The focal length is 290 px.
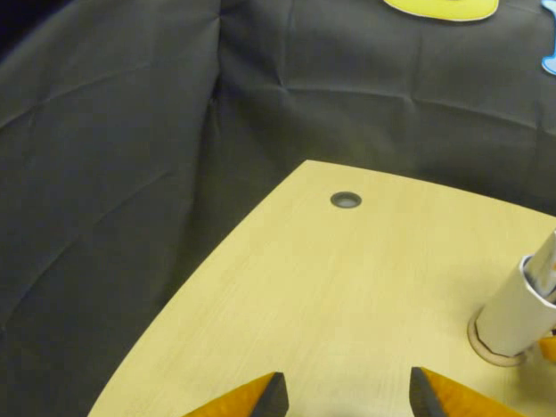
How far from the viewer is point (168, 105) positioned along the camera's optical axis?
725mm

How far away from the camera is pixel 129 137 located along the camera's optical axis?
0.66 meters

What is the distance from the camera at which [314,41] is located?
647 mm

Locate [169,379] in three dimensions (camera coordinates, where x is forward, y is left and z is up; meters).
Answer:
(0.267, 0.146, -0.215)

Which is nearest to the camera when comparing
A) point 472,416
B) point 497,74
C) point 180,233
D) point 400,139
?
point 472,416

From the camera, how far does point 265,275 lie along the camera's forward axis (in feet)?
1.31

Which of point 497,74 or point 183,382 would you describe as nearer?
point 183,382

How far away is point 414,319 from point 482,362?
0.11m

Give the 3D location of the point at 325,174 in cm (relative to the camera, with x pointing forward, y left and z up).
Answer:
(66.7, -11.0, 9.4)

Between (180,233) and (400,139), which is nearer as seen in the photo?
(400,139)

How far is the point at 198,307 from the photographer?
362mm

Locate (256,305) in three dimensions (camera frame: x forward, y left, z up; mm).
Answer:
(355, 33, -141)

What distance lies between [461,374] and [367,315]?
0.15 meters

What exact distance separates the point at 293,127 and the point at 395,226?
1.629ft

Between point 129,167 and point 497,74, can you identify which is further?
point 129,167

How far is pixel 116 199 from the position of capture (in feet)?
2.21

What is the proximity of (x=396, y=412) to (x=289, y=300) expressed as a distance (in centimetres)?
20.8

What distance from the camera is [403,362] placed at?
25.0 centimetres

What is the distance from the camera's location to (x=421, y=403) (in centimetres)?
8.8

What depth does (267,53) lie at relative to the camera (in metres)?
0.73

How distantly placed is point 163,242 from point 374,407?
0.80 metres

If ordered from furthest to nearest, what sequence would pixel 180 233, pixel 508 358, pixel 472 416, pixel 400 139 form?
pixel 180 233, pixel 400 139, pixel 508 358, pixel 472 416

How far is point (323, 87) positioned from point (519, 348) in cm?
77.2
